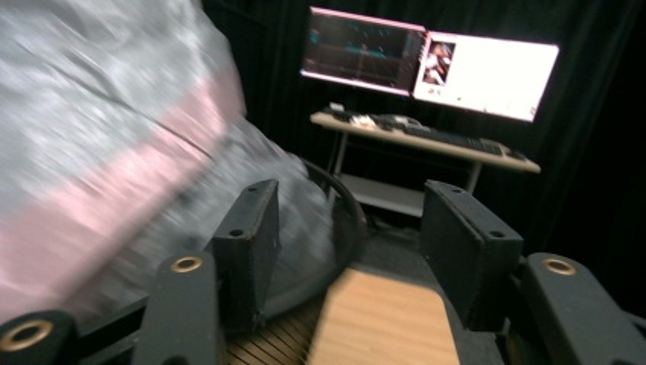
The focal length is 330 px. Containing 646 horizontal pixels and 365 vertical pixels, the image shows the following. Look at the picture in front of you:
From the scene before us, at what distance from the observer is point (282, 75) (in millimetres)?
2153

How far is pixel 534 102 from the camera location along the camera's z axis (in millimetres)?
1541

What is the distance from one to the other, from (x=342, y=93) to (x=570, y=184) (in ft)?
4.29

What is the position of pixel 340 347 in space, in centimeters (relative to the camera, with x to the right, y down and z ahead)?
(2.4, 21.8, 43.4)

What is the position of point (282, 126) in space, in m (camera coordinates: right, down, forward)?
(-0.269, -0.375, 2.243)

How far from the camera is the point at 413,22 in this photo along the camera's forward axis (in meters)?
1.88

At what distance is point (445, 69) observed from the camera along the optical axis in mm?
1690

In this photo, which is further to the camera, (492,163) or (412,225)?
(412,225)

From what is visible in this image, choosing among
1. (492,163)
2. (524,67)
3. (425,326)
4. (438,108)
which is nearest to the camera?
(425,326)

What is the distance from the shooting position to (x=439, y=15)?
1.84 metres

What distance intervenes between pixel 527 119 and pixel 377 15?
99.9 centimetres

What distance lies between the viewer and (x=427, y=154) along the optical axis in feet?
6.39

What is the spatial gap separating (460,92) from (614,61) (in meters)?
0.83

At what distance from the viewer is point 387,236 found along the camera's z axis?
216.3 cm

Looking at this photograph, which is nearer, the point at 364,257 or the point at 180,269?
the point at 180,269

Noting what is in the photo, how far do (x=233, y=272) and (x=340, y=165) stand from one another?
6.069 ft

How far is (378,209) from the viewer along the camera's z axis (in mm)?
2302
